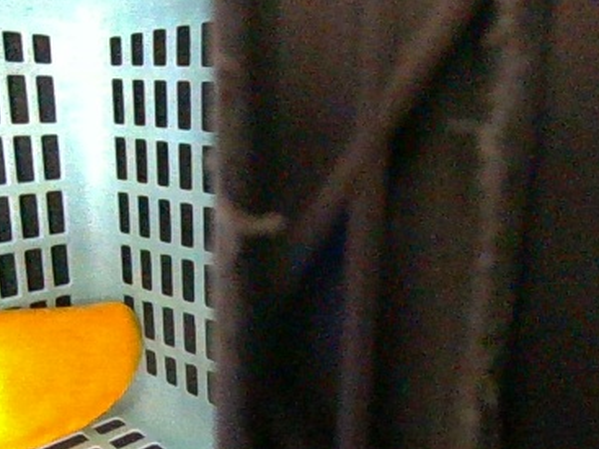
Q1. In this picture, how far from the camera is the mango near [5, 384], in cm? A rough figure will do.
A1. Roughly 28 centimetres from the viewpoint.

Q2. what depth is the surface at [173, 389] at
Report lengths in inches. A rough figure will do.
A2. Approximately 12 inches.

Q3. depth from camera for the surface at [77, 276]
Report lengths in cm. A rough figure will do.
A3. It's about 33 centimetres away.

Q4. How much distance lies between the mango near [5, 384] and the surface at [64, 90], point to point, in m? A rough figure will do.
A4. Close to 0.14 metres.

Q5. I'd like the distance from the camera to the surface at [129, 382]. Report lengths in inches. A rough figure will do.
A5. 13 inches, roughly.

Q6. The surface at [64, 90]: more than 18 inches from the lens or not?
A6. No.

